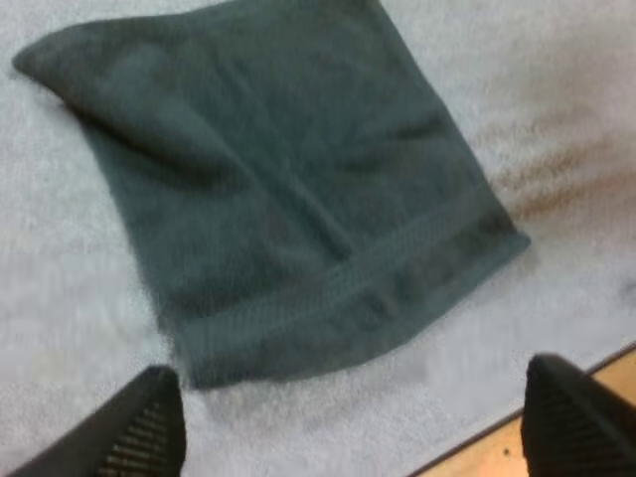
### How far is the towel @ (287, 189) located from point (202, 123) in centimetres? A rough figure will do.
7 cm

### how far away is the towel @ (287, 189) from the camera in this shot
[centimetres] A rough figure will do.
42 cm

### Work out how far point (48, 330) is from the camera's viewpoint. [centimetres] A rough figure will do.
34 cm

